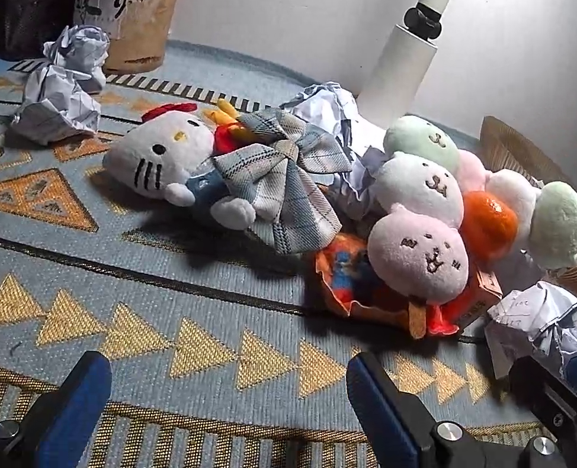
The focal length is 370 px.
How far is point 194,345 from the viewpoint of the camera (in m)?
0.14

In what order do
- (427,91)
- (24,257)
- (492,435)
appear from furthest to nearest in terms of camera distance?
(427,91) > (492,435) > (24,257)

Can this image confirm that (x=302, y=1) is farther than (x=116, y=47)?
Yes

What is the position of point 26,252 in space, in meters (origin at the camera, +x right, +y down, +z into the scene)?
(-0.117, 0.007, 0.133)

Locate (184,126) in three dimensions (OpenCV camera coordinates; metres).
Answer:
(-0.051, -0.055, 0.175)

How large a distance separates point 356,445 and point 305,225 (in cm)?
10.1

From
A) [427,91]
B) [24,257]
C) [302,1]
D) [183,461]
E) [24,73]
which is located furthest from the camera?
[427,91]

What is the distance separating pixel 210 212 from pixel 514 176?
189 mm

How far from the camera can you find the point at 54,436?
59 mm

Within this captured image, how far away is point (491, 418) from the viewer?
0.17 meters

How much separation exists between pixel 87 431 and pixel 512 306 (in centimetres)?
22.0

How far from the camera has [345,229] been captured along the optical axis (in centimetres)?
22.8

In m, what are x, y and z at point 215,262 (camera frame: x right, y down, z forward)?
(-0.035, 0.014, 0.172)

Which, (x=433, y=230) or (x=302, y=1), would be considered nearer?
(x=433, y=230)

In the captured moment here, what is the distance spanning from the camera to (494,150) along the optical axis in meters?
0.32

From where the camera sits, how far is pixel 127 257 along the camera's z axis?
15.4 cm

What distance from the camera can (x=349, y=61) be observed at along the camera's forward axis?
14.82 inches

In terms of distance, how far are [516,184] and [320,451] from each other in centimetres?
18.9

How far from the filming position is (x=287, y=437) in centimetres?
12.4

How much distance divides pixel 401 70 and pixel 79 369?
1.101ft

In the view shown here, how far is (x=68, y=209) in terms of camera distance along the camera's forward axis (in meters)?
0.16

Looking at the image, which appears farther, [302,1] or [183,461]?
[302,1]

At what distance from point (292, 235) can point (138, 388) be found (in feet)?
0.31
